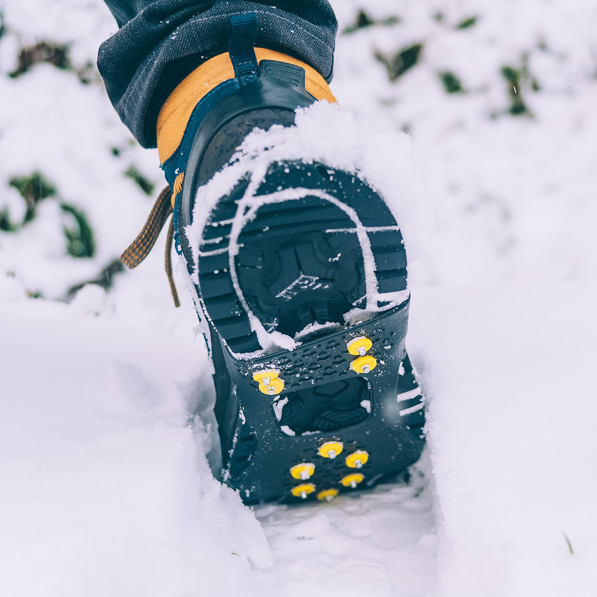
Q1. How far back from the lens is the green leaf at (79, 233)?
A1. 53.0 cm

